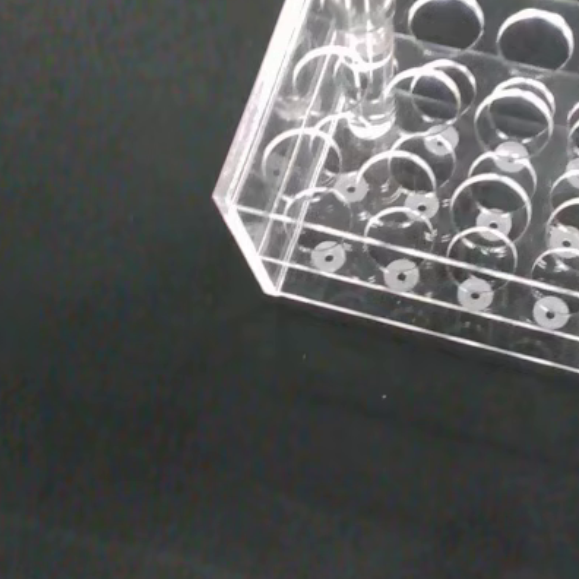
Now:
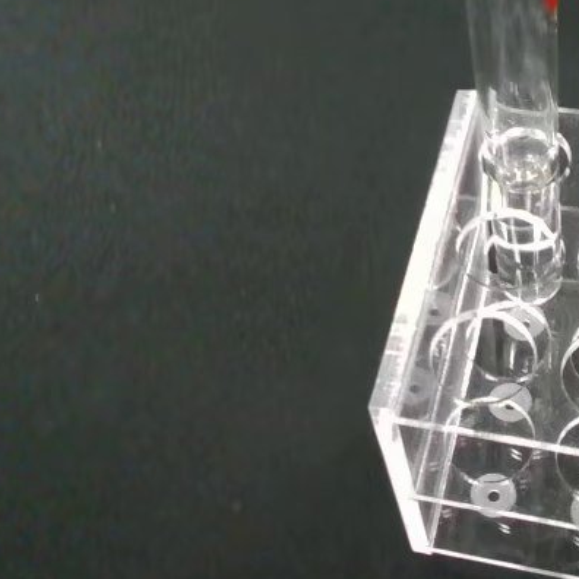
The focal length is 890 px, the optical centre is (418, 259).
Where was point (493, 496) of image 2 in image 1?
[328, 258]
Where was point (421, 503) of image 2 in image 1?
[265, 262]
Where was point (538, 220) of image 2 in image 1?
[374, 55]
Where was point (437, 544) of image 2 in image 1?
[284, 289]
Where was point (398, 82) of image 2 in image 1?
out of view
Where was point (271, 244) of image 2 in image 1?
[169, 32]
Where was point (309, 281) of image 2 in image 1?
[200, 69]
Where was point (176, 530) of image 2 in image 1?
[81, 263]
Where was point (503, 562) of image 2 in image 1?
[331, 306]
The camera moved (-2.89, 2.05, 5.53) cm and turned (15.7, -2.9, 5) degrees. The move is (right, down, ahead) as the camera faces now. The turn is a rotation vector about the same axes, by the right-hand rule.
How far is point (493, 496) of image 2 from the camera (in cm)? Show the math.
Match in image 1: (328, 258)
Lens distortion: small
With the camera's turn undone = (328, 258) rotated by (-15.7, 2.9, -5) degrees = (382, 514)
Disparity in x = 382 - 493 = -111 px
Pixels from centre = 382 - 418 = -36 px
Depth = (focal length * move right - pixels from centre * move ahead) / disparity = (890 * (-2.89) - (-36) * 5.53) / (-111) = (-2572.1 - (-199.08)) / (-111) = -2373.02 / (-111) = 21.4 cm
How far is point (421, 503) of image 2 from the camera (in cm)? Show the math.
Match in image 1: (265, 262)
Lens distortion: small
With the camera's turn undone = (265, 262) rotated by (-15.7, 2.9, -5) degrees = (318, 523)
Disparity in x = 318 - 421 = -103 px
Pixels from centre = 318 - 418 = -100 px
Depth = (focal length * move right - pixels from centre * move ahead) / disparity = (890 * (-2.89) - (-100) * 5.53) / (-103) = (-2572.1 - (-553)) / (-103) = -2019.1 / (-103) = 19.6 cm
